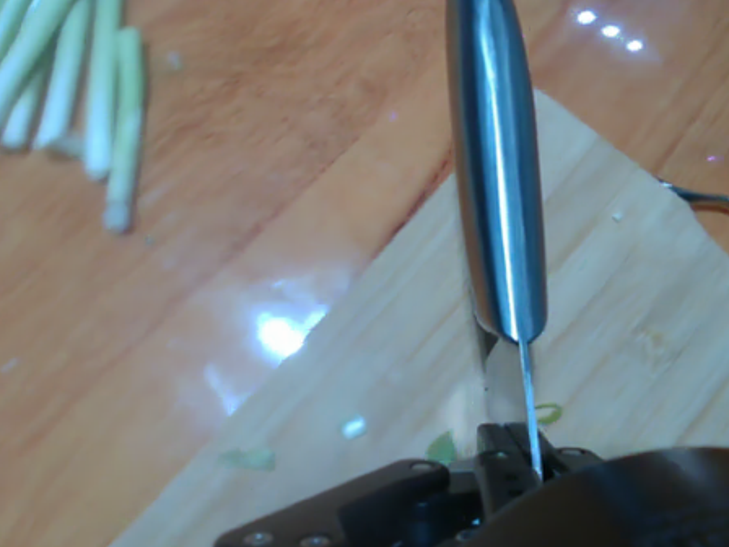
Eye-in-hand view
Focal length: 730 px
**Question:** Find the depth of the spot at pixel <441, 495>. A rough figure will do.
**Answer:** 13 cm

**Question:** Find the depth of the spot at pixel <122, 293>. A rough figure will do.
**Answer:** 31 cm

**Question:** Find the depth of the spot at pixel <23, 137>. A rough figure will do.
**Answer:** 32 cm

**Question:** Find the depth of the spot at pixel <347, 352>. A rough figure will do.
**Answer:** 28 cm

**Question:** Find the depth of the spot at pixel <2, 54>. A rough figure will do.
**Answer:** 32 cm

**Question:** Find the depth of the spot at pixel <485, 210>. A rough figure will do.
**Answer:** 18 cm

